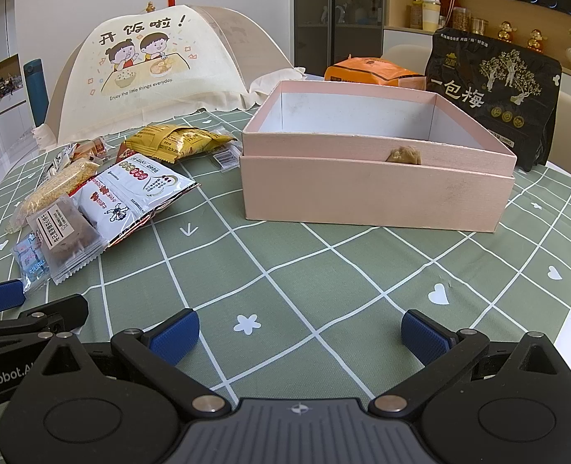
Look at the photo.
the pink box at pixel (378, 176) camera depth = 19 cm
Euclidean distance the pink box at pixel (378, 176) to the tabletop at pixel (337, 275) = 7 cm
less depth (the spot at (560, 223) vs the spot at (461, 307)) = the spot at (461, 307)
